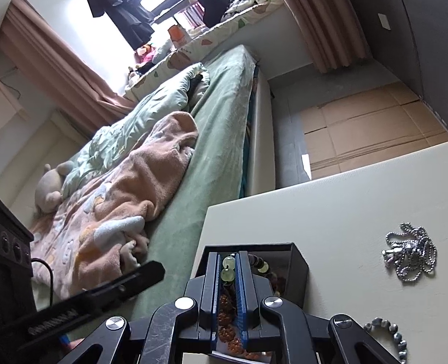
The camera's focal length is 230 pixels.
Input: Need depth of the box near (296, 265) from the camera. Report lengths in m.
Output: Around 0.187 m
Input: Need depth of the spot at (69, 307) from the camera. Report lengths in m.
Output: Around 0.084 m
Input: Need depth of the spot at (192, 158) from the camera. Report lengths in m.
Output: Around 0.543 m
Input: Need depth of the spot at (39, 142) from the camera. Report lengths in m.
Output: Around 1.752 m
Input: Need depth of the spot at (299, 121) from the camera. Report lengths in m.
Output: Around 1.186 m
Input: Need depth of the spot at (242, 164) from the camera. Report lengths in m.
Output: Around 0.604 m
